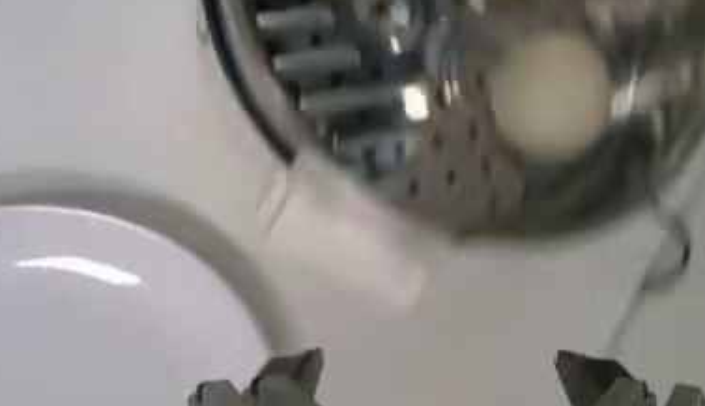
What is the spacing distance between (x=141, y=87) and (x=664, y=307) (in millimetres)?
511

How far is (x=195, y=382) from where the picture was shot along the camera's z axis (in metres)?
0.451

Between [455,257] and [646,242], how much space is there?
8.22 inches

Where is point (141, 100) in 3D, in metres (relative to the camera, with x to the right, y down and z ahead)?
(-0.149, -0.073, 0.453)

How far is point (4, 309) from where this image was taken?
421mm

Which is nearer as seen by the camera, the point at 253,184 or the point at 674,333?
the point at 253,184

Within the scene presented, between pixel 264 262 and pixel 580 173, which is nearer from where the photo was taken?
pixel 580 173

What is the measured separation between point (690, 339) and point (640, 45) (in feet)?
1.146

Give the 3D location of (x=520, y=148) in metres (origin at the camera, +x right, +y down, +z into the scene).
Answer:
(0.101, -0.032, 0.358)

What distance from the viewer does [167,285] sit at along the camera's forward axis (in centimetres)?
43.6

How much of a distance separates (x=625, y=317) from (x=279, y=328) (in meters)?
0.332

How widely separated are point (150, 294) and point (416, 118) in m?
0.224

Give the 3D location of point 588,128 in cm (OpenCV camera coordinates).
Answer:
(13.4, -4.3, 33.8)

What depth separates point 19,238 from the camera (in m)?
0.414

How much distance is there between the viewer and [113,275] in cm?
43.2

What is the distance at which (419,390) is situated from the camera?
1.652 ft

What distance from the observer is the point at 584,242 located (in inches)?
21.79

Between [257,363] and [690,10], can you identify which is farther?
[257,363]

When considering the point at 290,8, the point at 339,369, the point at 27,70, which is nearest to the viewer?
the point at 290,8

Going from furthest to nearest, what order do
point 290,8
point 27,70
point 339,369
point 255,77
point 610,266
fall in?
1. point 610,266
2. point 339,369
3. point 27,70
4. point 290,8
5. point 255,77

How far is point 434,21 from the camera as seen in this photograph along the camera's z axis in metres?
0.360

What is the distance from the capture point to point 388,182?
35.0 centimetres

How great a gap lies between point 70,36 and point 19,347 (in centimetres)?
21.2
